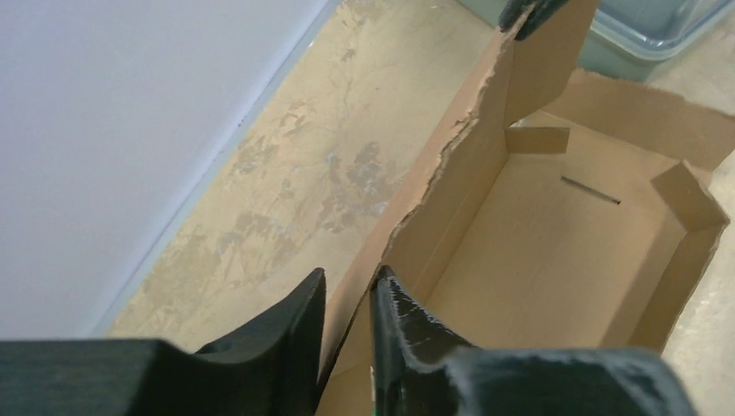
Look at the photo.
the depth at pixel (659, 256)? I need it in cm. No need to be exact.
~35 cm.
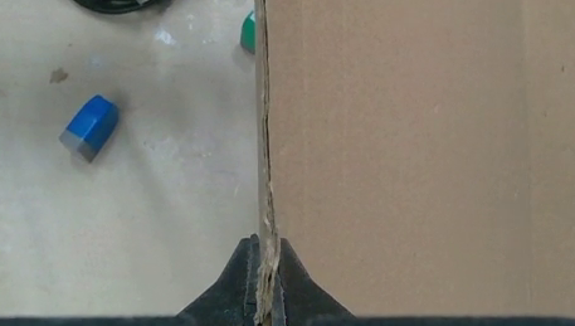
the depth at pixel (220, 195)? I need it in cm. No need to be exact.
~49 cm.
